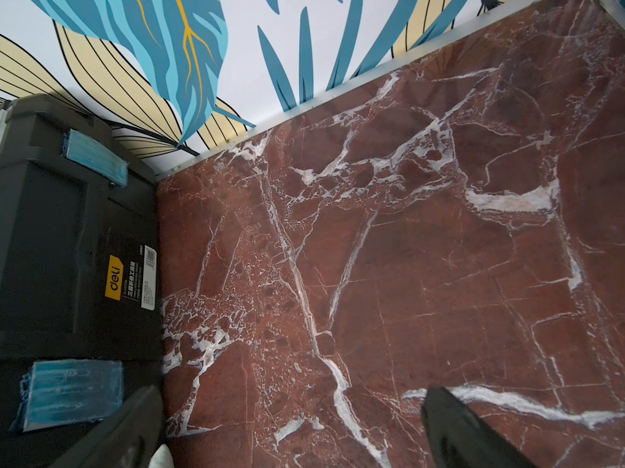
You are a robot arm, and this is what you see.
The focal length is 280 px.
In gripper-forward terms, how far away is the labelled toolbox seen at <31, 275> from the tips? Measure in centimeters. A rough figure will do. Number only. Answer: 14
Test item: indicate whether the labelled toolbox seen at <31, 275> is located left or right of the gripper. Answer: left
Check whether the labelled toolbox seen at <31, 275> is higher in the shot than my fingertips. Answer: yes
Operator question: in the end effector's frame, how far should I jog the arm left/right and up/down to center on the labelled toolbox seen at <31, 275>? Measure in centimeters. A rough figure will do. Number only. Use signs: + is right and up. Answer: [-23, -5]
